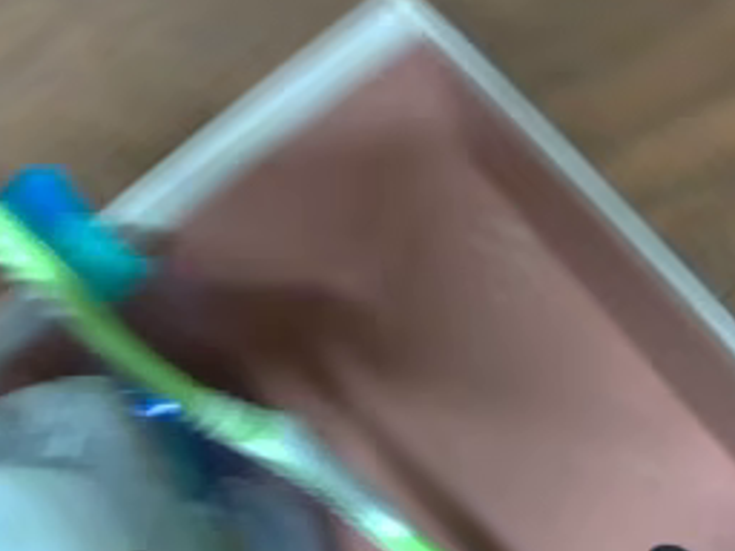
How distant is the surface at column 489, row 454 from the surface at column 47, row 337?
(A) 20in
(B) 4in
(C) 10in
(B) 4in
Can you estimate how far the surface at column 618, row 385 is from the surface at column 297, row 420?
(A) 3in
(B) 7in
(A) 3in
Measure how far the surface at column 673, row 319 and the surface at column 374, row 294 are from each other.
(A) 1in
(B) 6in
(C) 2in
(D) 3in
(D) 3in
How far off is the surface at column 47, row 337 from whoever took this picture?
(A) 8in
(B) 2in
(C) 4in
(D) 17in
(A) 8in
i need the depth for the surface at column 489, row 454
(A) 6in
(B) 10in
(B) 10in
